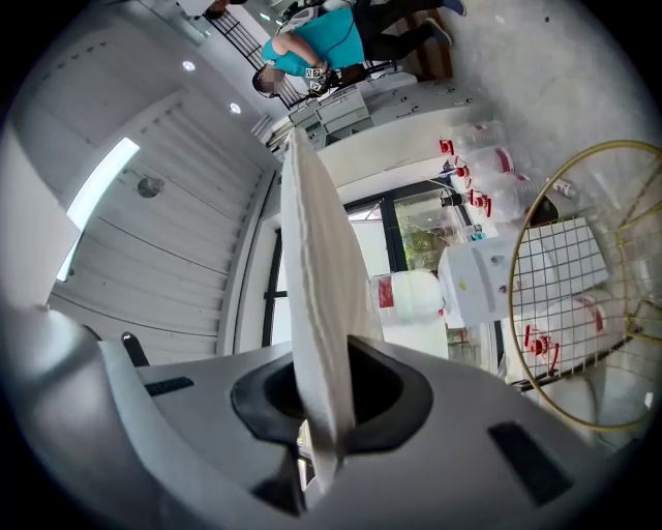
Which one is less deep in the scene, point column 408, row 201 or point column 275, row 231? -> Point column 408, row 201
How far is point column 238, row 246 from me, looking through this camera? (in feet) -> 5.7 feet
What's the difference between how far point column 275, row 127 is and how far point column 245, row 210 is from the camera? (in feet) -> 10.5 feet
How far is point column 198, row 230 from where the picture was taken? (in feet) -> 4.4 feet
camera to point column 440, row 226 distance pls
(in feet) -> 5.0 feet
